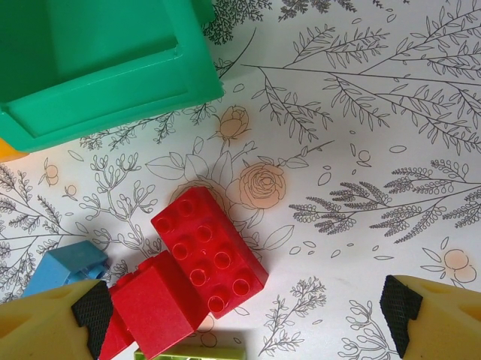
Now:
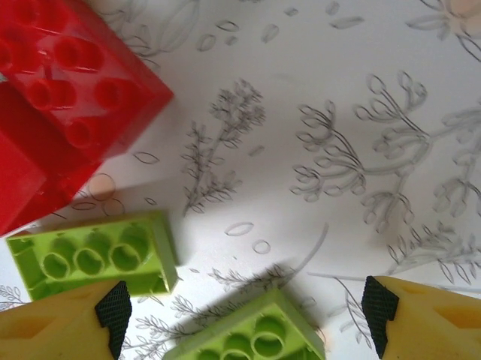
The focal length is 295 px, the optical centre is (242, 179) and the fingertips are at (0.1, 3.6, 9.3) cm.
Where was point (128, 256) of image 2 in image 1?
out of view
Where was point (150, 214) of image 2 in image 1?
[237, 355]
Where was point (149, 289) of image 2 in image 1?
out of view
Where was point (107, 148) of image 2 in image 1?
[229, 312]
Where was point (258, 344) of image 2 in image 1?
out of view
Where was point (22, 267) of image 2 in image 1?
out of view
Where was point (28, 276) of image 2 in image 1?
out of view
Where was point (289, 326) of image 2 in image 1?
out of view
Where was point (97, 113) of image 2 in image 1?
[231, 296]
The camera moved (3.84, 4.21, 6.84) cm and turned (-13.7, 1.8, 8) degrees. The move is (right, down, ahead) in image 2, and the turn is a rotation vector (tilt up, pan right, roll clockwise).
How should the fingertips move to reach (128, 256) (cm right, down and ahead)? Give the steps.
Same point in image 1: out of view, so can't triangulate
Depth ≈ 11.8 cm
Right of the camera = (x − centre x) × depth / focal length = (128 − 242) × 11.8 / 295 = -4.6 cm
Down from the camera = (y − centre y) × depth / focal length = (256 − 179) × 11.8 / 295 = 3.1 cm
Offset = (right, down, depth) − fingertips = (-4.6, 3.1, 11.8) − (0.1, 3.6, 9.3) = (-4.7, -0.5, 2.5) cm
If I closed now, would that point be between the fingertips? no
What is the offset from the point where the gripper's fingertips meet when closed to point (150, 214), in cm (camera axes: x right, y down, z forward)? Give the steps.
Same point in image 1: (237, 355)
Lens distortion: small
With the camera's turn undone = (237, 355) rotated by (13.7, -1.8, -8) degrees = (246, 270)
Parallax in x = 246 − 150 = 96 px
Pixels from centre = 246 − 242 = 4 px
Depth = (focal length × move right − pixels from centre × move ahead) / parallax = (295 × 3.84 − 4 × 6.84) / 96 = (1132.8 − 27.36) / 96 = 1105.44 / 96 = 11.5 cm
Right of the camera = (x − centre x) × depth / focal length = (150 − 242) × 11.5 / 295 = -3.6 cm
Down from the camera = (y − centre y) × depth / focal length = (214 − 179) × 11.5 / 295 = 1.4 cm
Offset = (right, down, depth) − fingertips = (-3.6, 1.4, 11.5) − (0.1, 3.6, 9.3) = (-3.7, -2.2, 2.2) cm
If I closed now, would that point be between the fingertips? no
